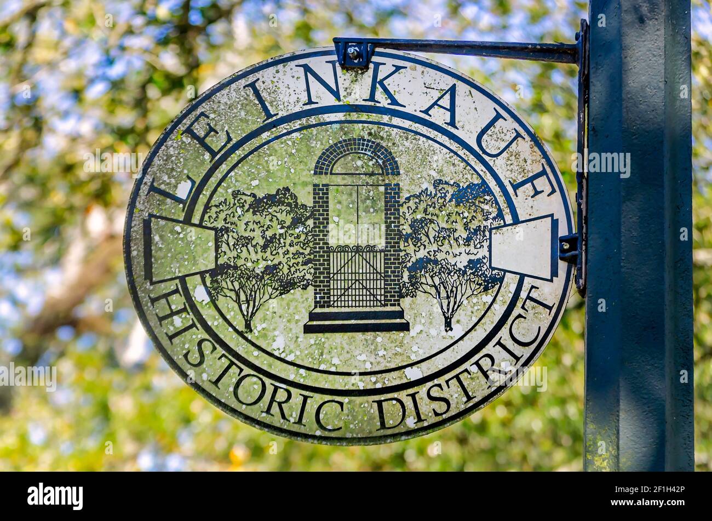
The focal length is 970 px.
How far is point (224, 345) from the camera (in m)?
1.30
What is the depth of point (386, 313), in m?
1.32
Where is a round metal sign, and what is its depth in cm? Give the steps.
Pixel: (348, 247)
Edges: (127, 240), (569, 264)
Span in pixels = √((569 − 127)² + (264 − 240)²) = 443 px
True span ≈ 60.0 cm
Depth = focal length × true span ÷ span in pixels = 970 × 60.0 ÷ 443 = 131.4 cm
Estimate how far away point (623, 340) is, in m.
1.21
